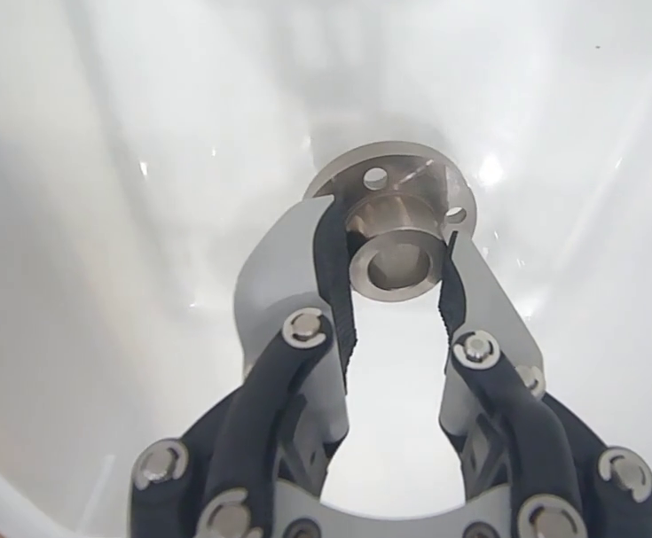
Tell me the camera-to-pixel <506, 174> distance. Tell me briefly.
Pixel <506, 174> lies at roughly 14.5cm from the camera.
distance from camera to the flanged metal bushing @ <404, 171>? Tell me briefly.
The camera is separated from the flanged metal bushing @ <404, 171> by 12.6cm.
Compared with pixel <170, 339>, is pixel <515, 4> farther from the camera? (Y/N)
N
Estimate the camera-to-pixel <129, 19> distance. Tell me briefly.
Pixel <129, 19> is at a depth of 12.1cm.
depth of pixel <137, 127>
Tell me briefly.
Pixel <137, 127> has a depth from the camera of 14.4cm.
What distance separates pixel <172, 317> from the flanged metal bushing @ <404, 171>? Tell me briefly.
The actual distance between pixel <172, 317> and the flanged metal bushing @ <404, 171> is close to 13.5cm.
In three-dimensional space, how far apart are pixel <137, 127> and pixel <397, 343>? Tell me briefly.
Straight-line distance, pixel <137, 127> to pixel <397, 343>: 14.6cm.
